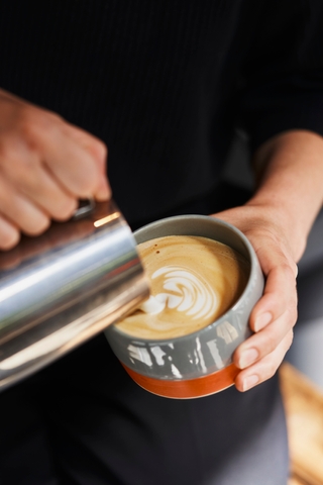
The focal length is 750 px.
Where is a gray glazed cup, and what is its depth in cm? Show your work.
Location: (198, 347)
Opposite edges: (170, 397), (226, 223)
Size in the image = sqrt((226 - 170)^2 + (397 - 223)^2) = 183 px
Real size ≈ 11.0 cm
Depth = focal length * real size / size in the image = 750 * 11.0 / 183 = 45.1 cm
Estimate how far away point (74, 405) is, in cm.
64.3
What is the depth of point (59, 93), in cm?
64.7
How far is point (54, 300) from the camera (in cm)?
42.3
